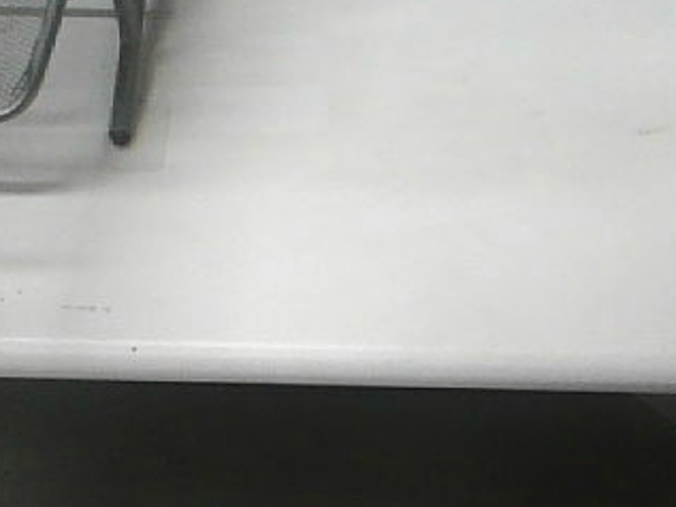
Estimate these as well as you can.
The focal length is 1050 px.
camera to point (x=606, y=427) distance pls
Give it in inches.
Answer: Approximately 46.4 inches
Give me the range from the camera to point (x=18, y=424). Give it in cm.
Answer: Approximately 113.1 centimeters
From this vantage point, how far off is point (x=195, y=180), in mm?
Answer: Approximately 483 millimeters
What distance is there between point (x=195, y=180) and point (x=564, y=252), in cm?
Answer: Approximately 16.8 centimeters
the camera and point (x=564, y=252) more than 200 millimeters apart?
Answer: Yes
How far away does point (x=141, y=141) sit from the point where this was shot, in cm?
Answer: Approximately 49.8 centimeters
